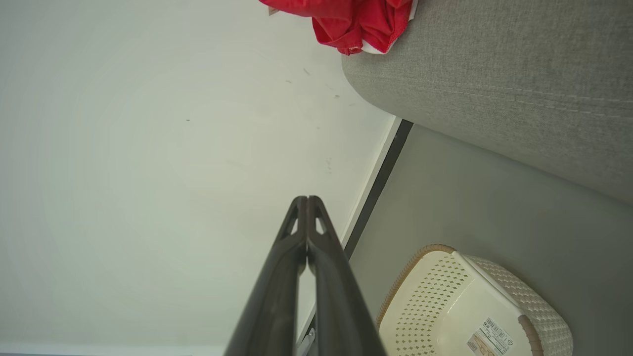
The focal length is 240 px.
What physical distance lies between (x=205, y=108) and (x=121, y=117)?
184 millimetres

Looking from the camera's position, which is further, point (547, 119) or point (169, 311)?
point (169, 311)

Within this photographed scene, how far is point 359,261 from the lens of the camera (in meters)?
0.837

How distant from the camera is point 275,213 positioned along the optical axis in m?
0.746

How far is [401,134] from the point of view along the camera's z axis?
2.275 ft

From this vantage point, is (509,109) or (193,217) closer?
(509,109)

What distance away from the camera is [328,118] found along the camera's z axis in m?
0.632

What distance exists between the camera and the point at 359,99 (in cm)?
62.6

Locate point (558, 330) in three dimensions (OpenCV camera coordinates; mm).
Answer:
(353, 195, 322)

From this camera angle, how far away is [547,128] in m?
0.152

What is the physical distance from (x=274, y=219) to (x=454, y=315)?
534 millimetres

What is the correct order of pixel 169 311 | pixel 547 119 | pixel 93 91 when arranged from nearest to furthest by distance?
pixel 547 119 → pixel 93 91 → pixel 169 311

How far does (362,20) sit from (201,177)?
551mm

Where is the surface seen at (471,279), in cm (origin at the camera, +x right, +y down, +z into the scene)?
(31.8, 16.8, 48.0)

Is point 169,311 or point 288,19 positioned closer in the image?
point 288,19

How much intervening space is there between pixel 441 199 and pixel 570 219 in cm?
24.6

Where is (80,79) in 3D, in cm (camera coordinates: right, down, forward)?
(-49.2, -24.6, 46.5)

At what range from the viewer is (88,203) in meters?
0.596

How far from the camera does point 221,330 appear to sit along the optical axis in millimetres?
973

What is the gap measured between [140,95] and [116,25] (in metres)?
0.133

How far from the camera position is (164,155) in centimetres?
58.8

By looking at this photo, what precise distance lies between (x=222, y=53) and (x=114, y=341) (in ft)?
3.650

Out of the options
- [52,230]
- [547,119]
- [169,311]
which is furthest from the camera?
[169,311]
